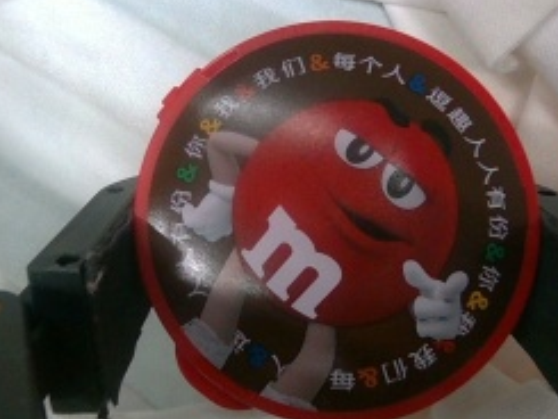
Could you estimate how far point (520,288) is from the camera?
a. 21.0 cm b. 33.5 cm c. 13.1 cm d. 8.2 cm

d

what's the real distance point (226,299) to point (363,199)
a. 10.4 cm b. 5.4 cm c. 2.8 cm d. 1.4 cm

c

Depth of point (317,69) from the viewer?
a. 5.1 cm b. 3.2 cm c. 8.2 cm d. 13.1 cm

c

Distance of point (506,258) from the lens?
a. 4.8 cm b. 8.2 cm

b

Using depth, how far is point (506,258) from point (279,51)?
a. 5.1 cm b. 10.6 cm

a

Checking: how far is point (433,374) from my camera right now?
a. 8.2 cm b. 5.5 cm c. 3.7 cm

a

depth of point (226,299)
a. 4.0 cm b. 8.2 cm

b

How far does point (279,51) lie from the point of view of this shot?
a. 8.1 cm b. 12.2 cm c. 5.4 cm

a

